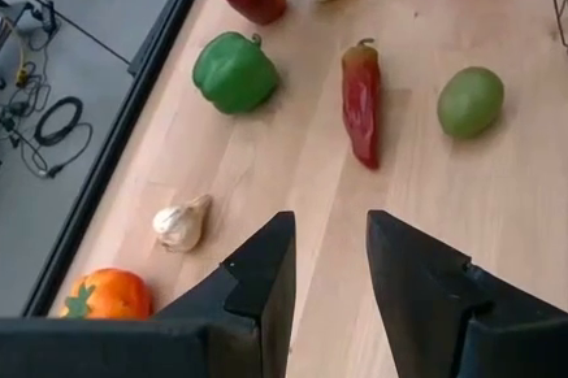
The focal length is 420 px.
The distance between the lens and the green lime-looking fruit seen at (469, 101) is 13.2 inches.
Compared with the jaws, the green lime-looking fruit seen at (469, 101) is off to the right.
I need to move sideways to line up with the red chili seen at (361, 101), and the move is 2.1 inches to the right.
